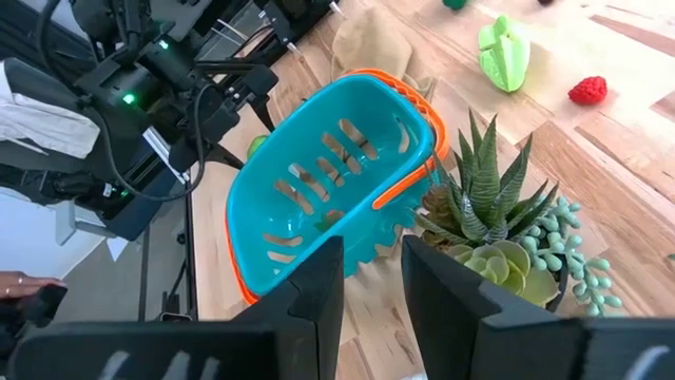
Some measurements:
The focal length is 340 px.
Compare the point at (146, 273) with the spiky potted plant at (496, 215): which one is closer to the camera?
the spiky potted plant at (496, 215)
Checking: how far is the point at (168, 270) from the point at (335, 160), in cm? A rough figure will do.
~215 cm
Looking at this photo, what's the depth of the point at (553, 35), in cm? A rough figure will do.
~35 cm
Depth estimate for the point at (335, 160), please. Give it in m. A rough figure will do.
~0.42 m
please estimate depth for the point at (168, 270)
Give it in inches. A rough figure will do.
~86 in
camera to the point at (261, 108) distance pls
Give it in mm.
~486 mm
